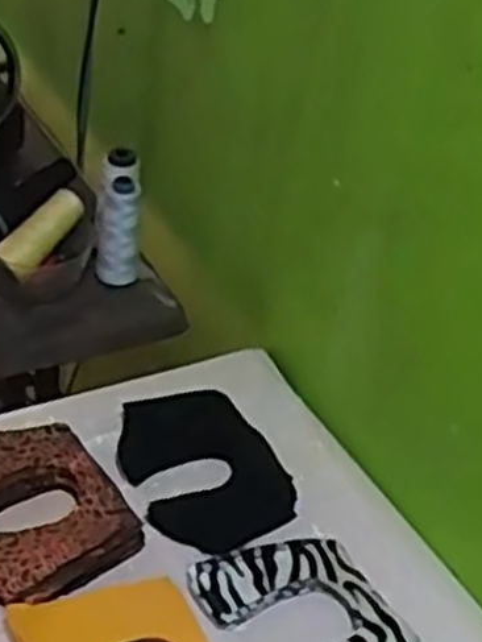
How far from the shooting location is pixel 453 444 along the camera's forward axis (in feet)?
2.644

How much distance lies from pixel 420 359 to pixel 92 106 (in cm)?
57.1

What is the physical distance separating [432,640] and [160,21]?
687 mm

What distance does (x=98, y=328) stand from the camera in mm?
1058

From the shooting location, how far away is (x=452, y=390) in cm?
79.2

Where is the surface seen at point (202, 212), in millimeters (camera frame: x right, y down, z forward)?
(-43, -112, 1092)

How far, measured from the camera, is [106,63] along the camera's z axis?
1194 mm

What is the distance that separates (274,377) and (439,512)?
0.765ft

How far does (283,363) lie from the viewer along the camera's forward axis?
100.1cm

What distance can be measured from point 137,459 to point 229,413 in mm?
94

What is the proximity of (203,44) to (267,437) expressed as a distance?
1.409 feet

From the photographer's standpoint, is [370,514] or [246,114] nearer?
[370,514]

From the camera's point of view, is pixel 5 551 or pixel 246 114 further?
pixel 246 114

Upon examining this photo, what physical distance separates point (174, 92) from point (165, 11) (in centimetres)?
8.1

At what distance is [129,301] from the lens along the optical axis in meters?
1.082

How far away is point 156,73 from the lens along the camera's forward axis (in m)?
1.144

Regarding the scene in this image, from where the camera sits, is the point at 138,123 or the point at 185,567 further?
the point at 138,123

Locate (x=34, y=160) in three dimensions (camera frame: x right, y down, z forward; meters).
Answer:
(-0.235, -0.181, 1.157)

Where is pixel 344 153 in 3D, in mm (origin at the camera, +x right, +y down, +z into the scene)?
(84, -136, 879)

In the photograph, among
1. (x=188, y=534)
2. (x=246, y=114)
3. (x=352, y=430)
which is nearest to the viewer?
(x=188, y=534)

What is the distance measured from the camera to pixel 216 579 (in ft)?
2.475

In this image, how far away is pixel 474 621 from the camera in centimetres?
81.6

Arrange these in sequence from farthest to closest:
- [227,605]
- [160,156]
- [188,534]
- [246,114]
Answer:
1. [160,156]
2. [246,114]
3. [188,534]
4. [227,605]
